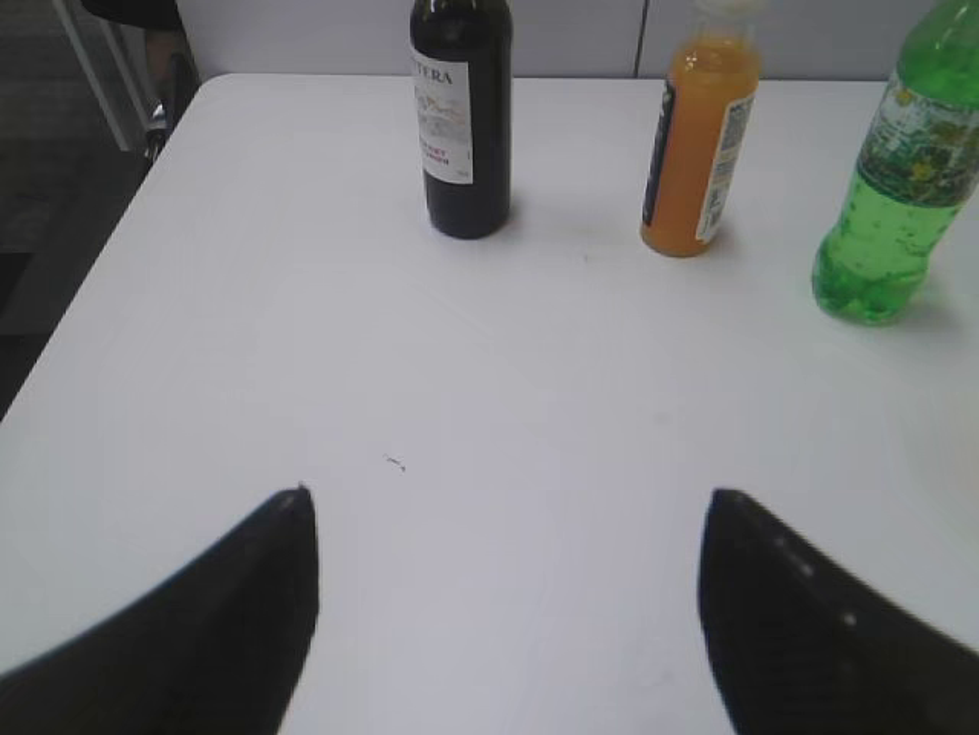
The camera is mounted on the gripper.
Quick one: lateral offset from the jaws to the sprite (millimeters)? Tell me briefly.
Taken left-right from the claw, the sprite is located 196 millimetres to the right.

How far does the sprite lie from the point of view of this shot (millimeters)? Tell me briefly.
Relative to the camera, the sprite sits at a depth of 360 millimetres.

